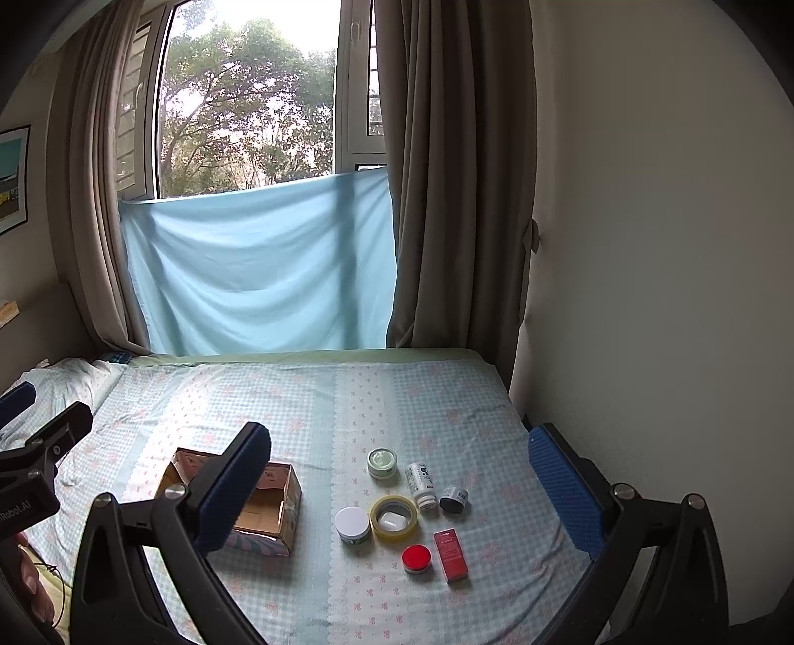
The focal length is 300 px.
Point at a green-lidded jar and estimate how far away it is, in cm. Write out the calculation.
Pixel: (383, 462)
Edges: (366, 463), (397, 463)
Span in the image = 397 − 366 = 31 px
True span ≈ 7.0 cm
Distance from the camera = focal length × true span / span in the image = 300 × 7.0 / 31 = 67.7 cm
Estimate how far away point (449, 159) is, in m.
0.787
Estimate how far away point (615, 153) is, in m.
0.486
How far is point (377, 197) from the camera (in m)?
1.039
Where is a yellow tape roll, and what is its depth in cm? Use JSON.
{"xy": [393, 517], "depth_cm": 55.2}
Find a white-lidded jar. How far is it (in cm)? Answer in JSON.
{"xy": [352, 525], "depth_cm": 50.2}
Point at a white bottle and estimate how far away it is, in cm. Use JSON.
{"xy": [420, 483], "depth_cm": 59.7}
